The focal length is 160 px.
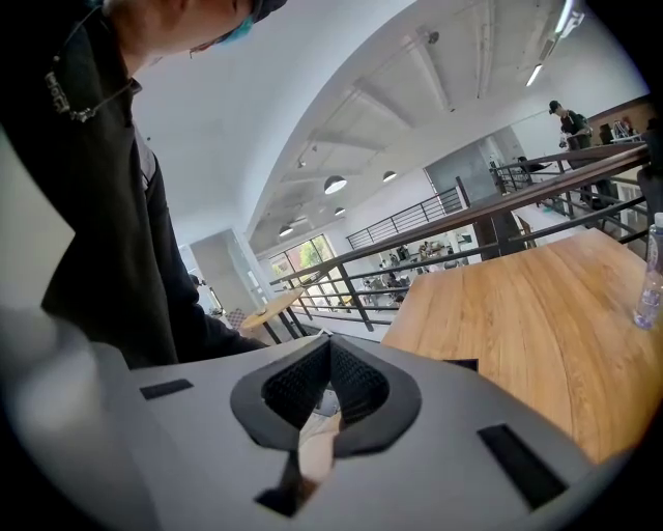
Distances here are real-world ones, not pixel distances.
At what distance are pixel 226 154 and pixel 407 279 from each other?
705.8 centimetres

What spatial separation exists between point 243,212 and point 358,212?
568.7 cm

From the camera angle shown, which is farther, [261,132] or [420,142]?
[420,142]

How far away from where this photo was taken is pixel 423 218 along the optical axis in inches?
214.66

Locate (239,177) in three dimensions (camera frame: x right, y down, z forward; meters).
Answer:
(-1.467, -1.334, 2.108)

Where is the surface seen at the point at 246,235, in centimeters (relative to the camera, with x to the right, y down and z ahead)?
(-170.1, -51.0, 284.9)

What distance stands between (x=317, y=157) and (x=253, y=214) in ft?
9.169

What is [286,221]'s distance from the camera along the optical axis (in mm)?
5714

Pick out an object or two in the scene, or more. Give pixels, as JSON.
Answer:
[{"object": "clear bottle", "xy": [651, 280]}]

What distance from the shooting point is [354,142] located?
3.915 m

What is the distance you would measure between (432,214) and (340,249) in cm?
422.5

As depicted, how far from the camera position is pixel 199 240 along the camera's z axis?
2261 mm

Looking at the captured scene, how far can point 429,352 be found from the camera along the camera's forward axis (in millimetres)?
373

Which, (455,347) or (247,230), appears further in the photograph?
(247,230)

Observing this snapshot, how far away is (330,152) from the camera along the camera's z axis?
3910 mm

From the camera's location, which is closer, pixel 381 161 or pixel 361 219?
pixel 381 161

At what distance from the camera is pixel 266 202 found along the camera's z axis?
6.897 ft

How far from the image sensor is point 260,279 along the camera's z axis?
2.791 m
